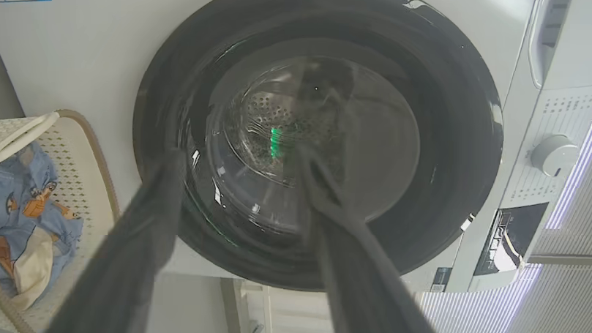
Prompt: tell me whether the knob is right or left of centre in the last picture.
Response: right

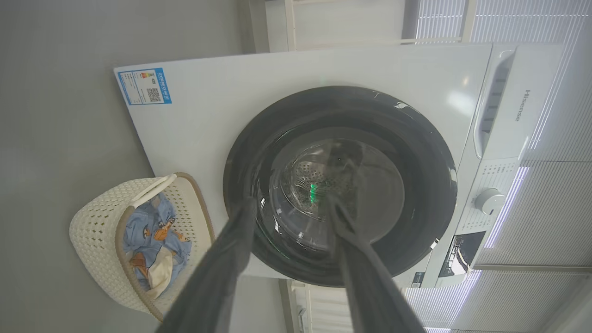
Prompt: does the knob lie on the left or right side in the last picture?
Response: right

